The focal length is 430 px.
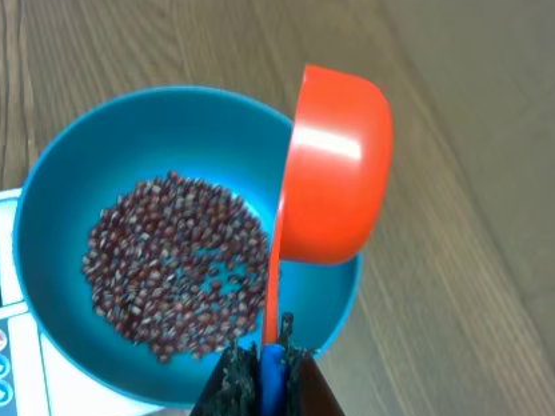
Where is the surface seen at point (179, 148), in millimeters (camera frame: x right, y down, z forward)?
(-62, -38, 277)

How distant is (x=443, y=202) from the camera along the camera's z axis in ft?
1.329

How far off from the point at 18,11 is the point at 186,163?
0.215 m

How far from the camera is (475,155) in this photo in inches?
16.13

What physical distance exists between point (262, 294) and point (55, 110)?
0.212m

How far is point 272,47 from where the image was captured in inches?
16.72

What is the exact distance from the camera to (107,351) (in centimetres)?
22.1

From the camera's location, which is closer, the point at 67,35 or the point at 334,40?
the point at 67,35

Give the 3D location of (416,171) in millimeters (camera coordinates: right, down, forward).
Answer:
(132, -35, 411)

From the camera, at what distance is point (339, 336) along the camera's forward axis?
319mm

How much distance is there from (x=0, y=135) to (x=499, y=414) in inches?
16.78

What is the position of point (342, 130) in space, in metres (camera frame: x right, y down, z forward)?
(0.016, -0.019, 0.108)

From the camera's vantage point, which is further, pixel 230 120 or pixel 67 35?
pixel 67 35

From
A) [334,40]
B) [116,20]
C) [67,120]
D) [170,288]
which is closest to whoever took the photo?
[170,288]

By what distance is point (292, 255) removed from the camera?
0.391 ft

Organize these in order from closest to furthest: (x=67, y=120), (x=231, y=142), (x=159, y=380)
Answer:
(x=159, y=380)
(x=231, y=142)
(x=67, y=120)

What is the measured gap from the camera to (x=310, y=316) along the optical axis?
0.238 metres

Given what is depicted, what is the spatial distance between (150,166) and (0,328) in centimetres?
12.5

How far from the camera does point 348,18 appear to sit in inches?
18.82

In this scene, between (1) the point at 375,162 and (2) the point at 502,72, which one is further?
(2) the point at 502,72

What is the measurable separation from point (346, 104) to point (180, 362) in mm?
183

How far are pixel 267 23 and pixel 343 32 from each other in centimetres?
8.5

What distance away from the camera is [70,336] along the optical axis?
0.649 ft
